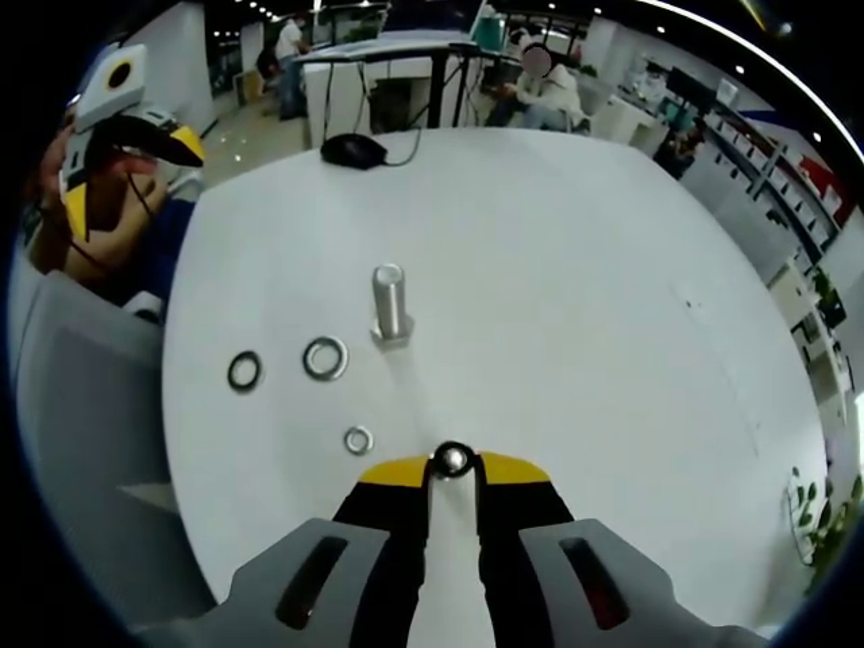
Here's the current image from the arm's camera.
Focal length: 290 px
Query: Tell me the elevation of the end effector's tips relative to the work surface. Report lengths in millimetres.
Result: 53mm
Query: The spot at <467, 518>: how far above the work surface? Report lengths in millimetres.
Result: 0mm
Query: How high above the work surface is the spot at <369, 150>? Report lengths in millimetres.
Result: 21mm
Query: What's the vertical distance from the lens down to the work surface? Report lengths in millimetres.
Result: 191mm
